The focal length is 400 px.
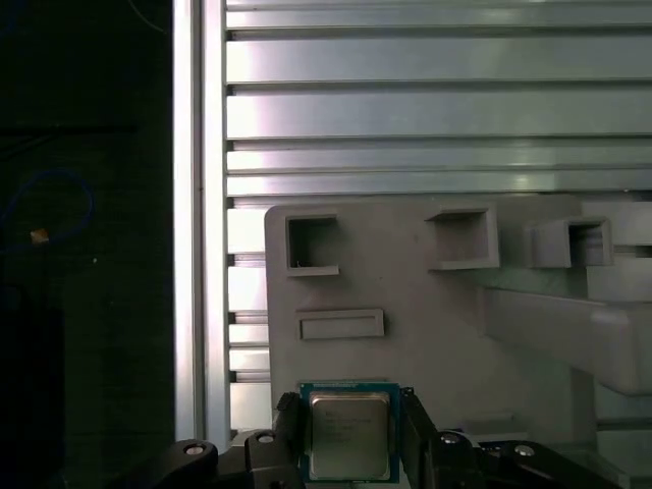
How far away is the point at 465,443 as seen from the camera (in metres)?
0.105

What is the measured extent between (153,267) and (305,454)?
3.581 ft

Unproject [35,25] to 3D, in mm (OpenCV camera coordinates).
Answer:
(-836, -642, 1145)

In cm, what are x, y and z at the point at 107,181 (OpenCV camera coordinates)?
(-62.1, -19.2, 113.3)

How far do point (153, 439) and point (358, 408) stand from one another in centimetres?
117.5

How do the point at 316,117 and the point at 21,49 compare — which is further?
the point at 21,49

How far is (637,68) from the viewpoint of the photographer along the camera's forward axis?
0.286 metres

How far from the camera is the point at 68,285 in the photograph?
3.663 ft

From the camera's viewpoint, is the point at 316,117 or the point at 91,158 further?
the point at 91,158

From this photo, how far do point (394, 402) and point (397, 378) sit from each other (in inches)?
5.00

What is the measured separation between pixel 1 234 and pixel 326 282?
4.079 ft

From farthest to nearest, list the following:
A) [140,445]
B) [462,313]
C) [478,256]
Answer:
[140,445], [462,313], [478,256]

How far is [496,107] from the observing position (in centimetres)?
28.4

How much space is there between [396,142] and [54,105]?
4.046 feet

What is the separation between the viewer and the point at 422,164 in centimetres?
28.2

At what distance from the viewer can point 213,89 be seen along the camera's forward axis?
11.10 inches

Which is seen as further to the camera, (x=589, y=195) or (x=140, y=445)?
(x=140, y=445)

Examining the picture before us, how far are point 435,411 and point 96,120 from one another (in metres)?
1.231

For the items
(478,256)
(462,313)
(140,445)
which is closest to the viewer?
(478,256)

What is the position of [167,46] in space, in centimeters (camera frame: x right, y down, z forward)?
(-45.6, -58.4, 114.7)

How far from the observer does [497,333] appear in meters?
0.248

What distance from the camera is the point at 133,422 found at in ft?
3.618

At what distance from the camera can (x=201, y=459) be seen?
0.319 feet
